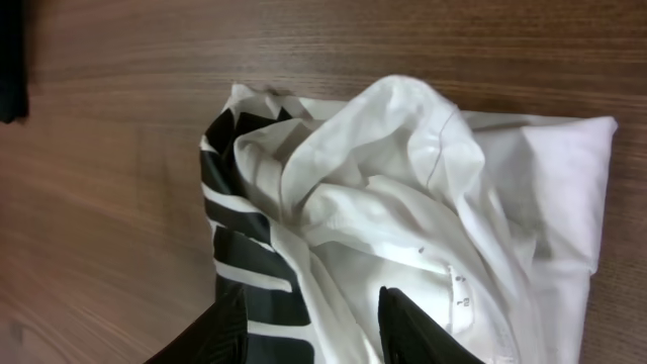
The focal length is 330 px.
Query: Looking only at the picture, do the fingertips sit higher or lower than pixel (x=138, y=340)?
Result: higher
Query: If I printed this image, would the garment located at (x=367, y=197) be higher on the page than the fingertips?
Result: yes
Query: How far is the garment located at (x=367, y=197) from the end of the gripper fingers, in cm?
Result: 8.4 cm
